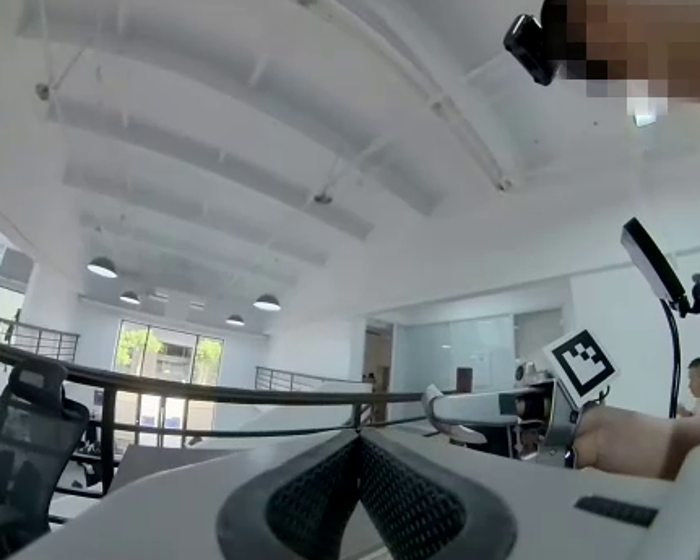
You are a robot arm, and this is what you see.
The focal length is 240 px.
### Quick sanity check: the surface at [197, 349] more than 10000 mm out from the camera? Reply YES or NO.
NO

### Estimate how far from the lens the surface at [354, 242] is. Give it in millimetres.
about 4827 mm

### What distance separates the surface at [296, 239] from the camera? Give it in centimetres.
about 493.5 cm

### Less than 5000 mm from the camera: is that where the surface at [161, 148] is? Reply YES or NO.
YES

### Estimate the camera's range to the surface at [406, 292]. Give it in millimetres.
about 3510 mm

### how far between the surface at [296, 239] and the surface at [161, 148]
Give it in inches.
about 111.5 in

